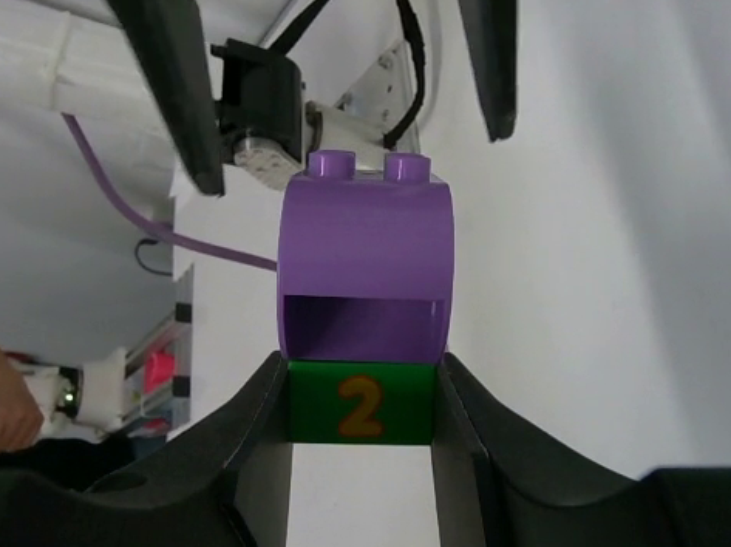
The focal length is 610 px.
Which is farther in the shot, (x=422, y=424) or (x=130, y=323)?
(x=130, y=323)

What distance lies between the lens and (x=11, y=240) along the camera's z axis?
134.2 cm

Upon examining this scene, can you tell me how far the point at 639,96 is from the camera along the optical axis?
0.335m

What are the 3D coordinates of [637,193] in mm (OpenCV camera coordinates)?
(148, -43, 327)

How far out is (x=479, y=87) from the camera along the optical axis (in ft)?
0.499

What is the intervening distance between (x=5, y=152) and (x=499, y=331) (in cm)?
105.8

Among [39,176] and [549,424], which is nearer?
[549,424]

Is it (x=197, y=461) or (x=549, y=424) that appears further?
(x=549, y=424)

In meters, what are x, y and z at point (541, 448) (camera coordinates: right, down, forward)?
(0.025, 0.025, 0.085)

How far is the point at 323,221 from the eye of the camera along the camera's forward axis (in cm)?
11.2

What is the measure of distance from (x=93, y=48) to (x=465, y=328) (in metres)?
0.301

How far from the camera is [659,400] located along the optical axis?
0.979 ft

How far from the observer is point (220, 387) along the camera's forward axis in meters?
0.755

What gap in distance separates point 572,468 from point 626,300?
0.271 metres

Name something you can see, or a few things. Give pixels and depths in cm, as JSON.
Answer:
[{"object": "green brick", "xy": [362, 407], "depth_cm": 13.1}]

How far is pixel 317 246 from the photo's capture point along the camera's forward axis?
11.1 centimetres

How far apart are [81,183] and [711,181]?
1173 mm

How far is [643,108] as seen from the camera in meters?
0.331
